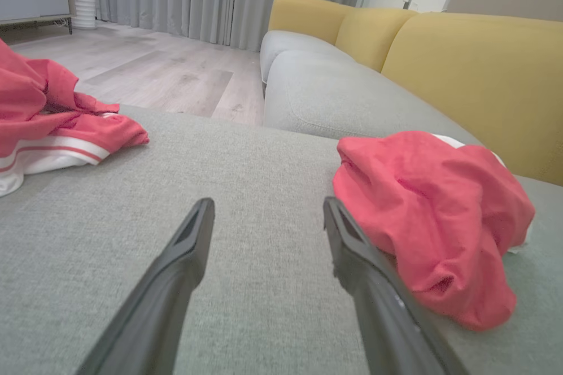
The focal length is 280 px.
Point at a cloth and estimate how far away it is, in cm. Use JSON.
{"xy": [431, 195], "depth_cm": 18.6}
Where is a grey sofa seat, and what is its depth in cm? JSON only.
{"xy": [27, 264], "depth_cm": 16.5}
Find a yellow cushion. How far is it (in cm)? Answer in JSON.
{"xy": [524, 77], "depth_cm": 69.7}
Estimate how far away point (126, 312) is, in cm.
6.1
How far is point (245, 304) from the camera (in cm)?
17.0
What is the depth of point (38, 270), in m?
0.16
